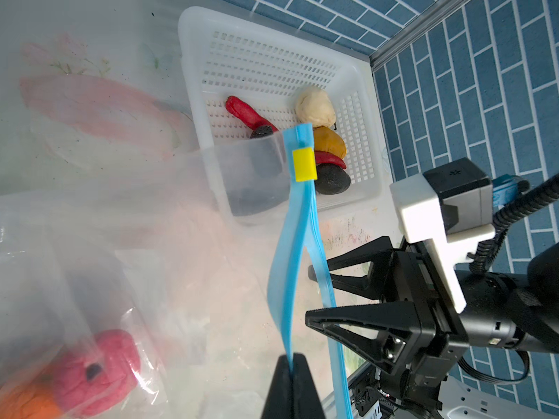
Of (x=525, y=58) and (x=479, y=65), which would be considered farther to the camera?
(x=479, y=65)

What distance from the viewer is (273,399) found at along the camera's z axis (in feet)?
0.217

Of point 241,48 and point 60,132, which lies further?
point 241,48

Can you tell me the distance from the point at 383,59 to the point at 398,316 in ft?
2.581

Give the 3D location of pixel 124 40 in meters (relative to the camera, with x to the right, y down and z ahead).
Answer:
(-0.211, -0.216, 0.351)

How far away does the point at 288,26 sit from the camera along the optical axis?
0.540m

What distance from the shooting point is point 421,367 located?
0.472 feet

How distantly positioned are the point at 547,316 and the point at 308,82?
17.87 inches

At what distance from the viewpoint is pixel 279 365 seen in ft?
0.269

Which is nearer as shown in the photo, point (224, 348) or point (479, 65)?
point (224, 348)

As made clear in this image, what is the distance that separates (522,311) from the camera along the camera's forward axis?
0.143 meters

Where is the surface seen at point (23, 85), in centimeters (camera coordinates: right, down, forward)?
(-28.2, -12.8, 28.5)

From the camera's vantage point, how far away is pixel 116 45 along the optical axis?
0.345m

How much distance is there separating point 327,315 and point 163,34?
0.436 metres

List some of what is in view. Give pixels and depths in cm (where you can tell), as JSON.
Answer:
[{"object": "red chilli", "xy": [246, 112], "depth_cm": 39.6}, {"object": "zipper", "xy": [291, 253]}, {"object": "white basket", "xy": [188, 36], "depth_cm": 30.7}]

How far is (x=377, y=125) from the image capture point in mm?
690

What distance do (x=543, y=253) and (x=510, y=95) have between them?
0.570m

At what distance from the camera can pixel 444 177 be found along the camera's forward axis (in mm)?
132
